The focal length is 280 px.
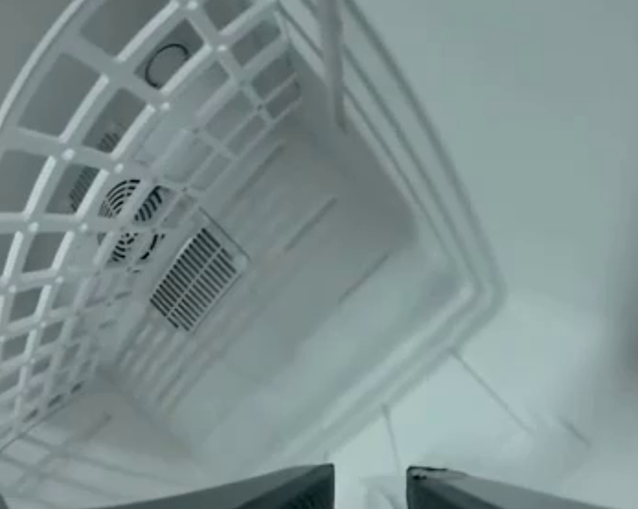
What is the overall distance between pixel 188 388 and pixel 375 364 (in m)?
0.171

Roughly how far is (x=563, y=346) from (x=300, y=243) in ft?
0.586

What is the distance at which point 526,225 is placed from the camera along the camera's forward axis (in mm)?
90

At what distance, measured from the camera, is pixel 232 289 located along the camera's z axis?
0.724 feet

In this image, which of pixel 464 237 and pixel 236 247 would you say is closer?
pixel 464 237

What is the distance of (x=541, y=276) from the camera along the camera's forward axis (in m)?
0.100

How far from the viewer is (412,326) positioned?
199 millimetres

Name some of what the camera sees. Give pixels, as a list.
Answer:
- white wire rack (148, 177)

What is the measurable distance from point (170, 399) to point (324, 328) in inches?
6.56

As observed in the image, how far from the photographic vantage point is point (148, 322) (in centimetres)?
23.1

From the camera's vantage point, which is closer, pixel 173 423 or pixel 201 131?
pixel 201 131

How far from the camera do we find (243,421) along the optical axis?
0.217 metres

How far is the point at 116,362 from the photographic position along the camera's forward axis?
0.771 feet

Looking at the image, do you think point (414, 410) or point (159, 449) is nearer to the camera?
point (414, 410)

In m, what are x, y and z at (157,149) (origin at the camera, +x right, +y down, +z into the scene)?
(-0.076, -0.052, 0.129)

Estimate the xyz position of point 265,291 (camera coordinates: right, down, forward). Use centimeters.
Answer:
(-4.2, 2.7, 21.7)

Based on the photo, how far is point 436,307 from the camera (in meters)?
0.196

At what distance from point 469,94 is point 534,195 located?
38 millimetres
